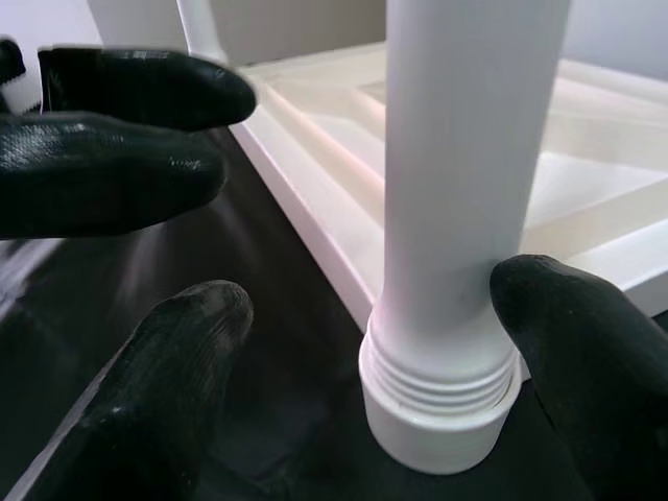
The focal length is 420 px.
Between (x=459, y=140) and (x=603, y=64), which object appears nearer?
(x=459, y=140)

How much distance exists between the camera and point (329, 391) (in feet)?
0.507

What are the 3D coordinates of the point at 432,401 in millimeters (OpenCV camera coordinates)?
(26, 43, 116)

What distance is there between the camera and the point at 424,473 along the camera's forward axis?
12.8cm

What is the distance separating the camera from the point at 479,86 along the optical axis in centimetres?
7.9

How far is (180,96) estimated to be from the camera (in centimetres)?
14.7

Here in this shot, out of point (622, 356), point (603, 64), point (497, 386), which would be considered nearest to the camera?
point (622, 356)

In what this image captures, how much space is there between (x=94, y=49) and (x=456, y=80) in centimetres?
12.9

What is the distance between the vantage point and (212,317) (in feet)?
0.253

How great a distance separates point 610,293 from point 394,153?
0.051 m

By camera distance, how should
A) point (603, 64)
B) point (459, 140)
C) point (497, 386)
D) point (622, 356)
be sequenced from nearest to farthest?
point (622, 356) < point (459, 140) < point (497, 386) < point (603, 64)

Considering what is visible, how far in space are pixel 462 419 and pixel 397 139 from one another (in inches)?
3.04

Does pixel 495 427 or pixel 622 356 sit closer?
pixel 622 356

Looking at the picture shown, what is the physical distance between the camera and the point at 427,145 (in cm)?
8.6

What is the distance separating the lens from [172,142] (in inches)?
3.31

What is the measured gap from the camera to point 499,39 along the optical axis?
0.075 m

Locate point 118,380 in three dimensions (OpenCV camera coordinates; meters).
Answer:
(-0.031, 0.020, 0.060)

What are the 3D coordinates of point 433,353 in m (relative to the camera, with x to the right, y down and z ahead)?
(0.026, 0.029, 0.114)

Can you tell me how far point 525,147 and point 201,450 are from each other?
82 millimetres

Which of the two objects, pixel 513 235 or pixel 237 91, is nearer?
pixel 513 235

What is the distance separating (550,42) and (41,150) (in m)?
0.092

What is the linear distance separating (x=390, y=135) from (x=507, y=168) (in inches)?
1.04

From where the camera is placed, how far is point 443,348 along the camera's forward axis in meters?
0.113
